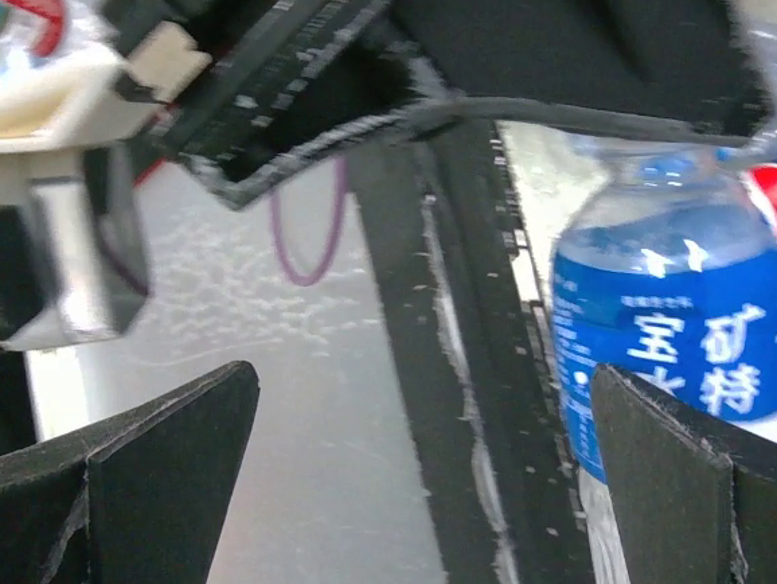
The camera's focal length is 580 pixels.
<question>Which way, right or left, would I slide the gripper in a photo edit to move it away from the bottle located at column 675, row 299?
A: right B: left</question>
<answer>B</answer>
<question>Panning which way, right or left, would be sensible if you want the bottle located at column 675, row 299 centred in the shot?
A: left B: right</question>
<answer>B</answer>
